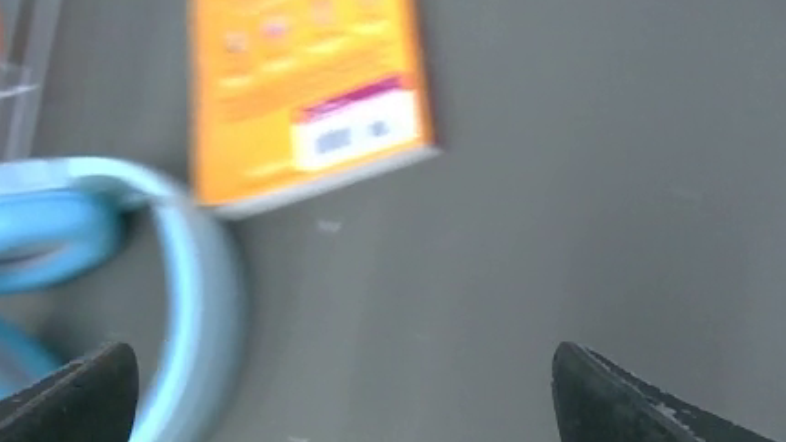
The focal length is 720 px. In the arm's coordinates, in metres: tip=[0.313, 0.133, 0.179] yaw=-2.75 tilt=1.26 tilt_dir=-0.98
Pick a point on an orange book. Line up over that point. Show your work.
Orange book: at (308, 75)
Spot straight below the gripper: (556, 427)
Error right in the image: about -0.110 m
Error up in the image: about 0.184 m
Image right, in the arm's axes = (cos(yaw), sin(yaw)) = (cos(-2.75), sin(-2.75)) = (-0.924, -0.382)
Image up, in the arm's axes = (-sin(yaw), cos(yaw)) = (0.382, -0.924)
Move = error right * image right + error up * image up = -0.110 * (-0.924, -0.382) + 0.184 * (0.382, -0.924) = (0.172, -0.128) m
New position = tip + move = (0.313, 0.133) + (0.172, -0.128) = (0.485, 0.005) m
Length of the move = sqrt(0.172^2 + (-0.128)^2) = 0.214 m
Lined up before the move (within 0.02 m)? 0.214 >= 0.02, so no
